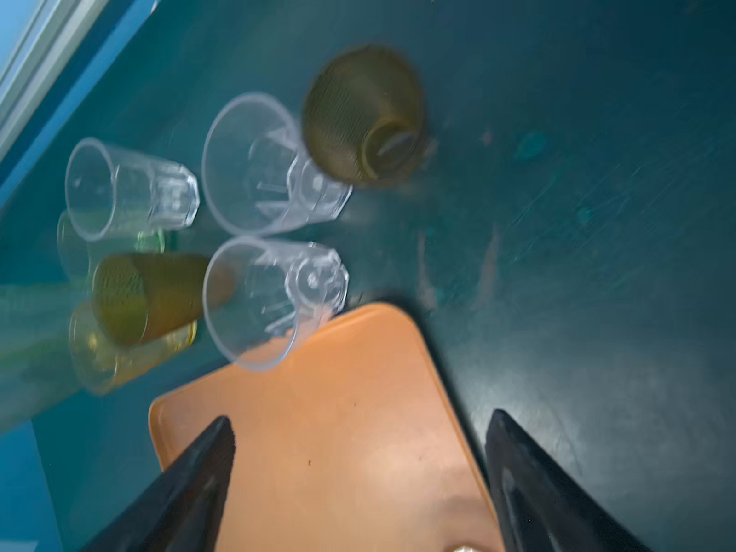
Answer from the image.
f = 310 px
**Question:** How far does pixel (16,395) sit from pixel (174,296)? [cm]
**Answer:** Looks like 24.7 cm.

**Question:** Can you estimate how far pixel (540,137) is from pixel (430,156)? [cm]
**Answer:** It's about 7.2 cm.

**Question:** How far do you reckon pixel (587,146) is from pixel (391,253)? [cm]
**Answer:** It's about 14.4 cm.

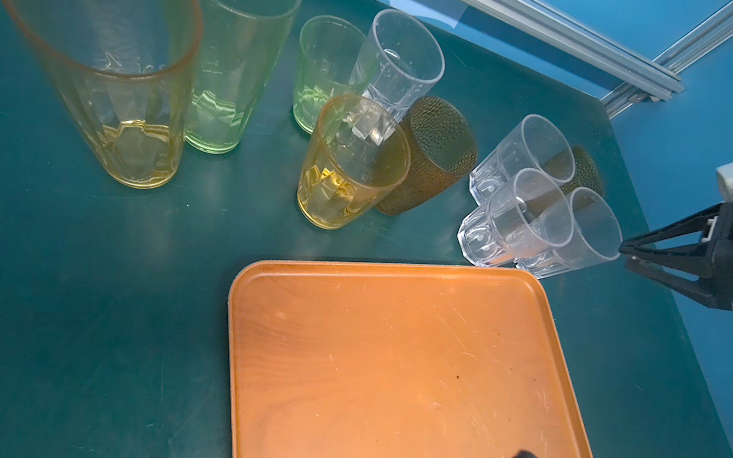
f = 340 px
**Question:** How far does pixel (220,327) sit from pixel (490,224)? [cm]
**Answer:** Looks like 28.6 cm.

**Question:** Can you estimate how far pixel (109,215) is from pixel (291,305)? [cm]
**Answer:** It's about 15.6 cm.

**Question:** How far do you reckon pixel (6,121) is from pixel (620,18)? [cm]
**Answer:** It's about 82.4 cm.

